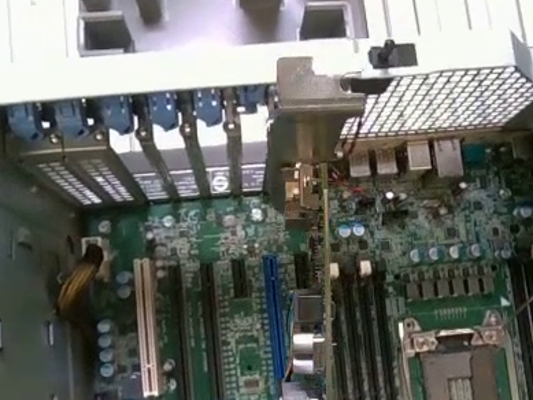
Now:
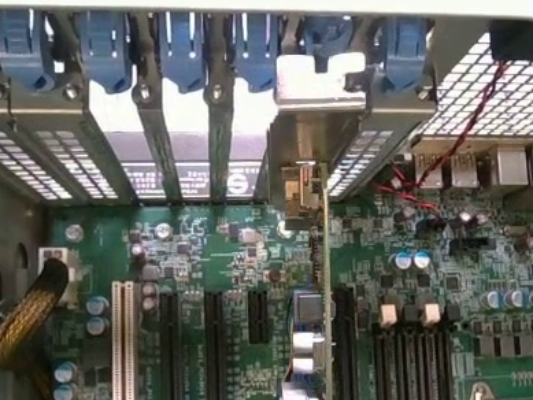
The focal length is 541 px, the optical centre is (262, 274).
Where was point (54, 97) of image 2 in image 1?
[89, 140]
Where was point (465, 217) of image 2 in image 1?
[389, 195]
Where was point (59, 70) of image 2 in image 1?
[90, 123]
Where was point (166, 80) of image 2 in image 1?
[155, 124]
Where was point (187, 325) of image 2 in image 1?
[189, 288]
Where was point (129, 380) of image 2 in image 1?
[150, 327]
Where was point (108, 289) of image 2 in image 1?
[131, 265]
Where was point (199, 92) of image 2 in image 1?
[176, 129]
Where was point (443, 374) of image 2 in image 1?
[380, 313]
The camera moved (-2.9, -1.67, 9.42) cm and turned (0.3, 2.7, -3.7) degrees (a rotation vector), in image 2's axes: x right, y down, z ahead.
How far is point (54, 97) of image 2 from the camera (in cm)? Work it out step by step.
Match in image 1: (89, 140)
Lens distortion: small
Without the rotation = (89, 140) rotated by (-0.3, -2.7, 3.7) degrees = (70, 129)
Parallax in y = 129 - 97 = 32 px
Pixels from centre = 129 - 274 = -145 px
Depth = (focal length * move down - pixels from centre * move ahead) / parallax = (541 * (-1.67) - (-145) * 9.42) / 32 = (-903.47 - (-1365.9)) / 32 = 462.43 / 32 = 14.5 cm
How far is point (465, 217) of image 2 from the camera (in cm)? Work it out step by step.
Match in image 1: (389, 195)
Lens distortion: small
Without the rotation = (389, 195) rotated by (-0.3, -2.7, 3.7) degrees = (367, 206)
Parallax in x = 367 - 465 = -98 px
Pixels from centre = 367 - 262 = 105 px
Depth = (focal length * move right - pixels from centre * move ahead) / parallax = (541 * (-2.9) - 105 * 9.42) / (-98) = (-1568.9 - 989.1) / (-98) = -2558 / (-98) = 26.1 cm
